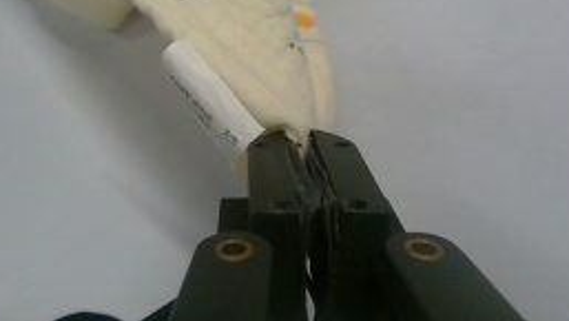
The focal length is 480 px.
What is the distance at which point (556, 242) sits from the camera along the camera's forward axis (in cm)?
14.7

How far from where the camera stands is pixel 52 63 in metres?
0.208

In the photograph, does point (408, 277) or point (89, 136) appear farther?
point (89, 136)

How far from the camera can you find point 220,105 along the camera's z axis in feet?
0.420

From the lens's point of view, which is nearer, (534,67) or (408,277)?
(408,277)

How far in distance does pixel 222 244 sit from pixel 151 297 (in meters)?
0.090

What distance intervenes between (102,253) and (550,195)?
0.145 meters

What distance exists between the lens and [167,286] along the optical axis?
152 mm

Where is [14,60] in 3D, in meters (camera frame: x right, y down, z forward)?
(-0.124, -0.046, 0.212)

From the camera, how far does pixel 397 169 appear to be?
16.4 centimetres

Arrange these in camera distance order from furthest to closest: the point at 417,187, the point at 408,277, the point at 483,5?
the point at 483,5
the point at 417,187
the point at 408,277

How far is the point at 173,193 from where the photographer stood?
16.9cm

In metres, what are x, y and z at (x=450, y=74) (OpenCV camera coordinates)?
(0.061, -0.032, 0.182)

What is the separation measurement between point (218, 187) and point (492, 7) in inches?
5.17

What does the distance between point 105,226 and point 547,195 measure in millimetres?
145

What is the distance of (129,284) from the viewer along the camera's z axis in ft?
0.505

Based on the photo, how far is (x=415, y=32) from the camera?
194mm

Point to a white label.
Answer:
[204,105]
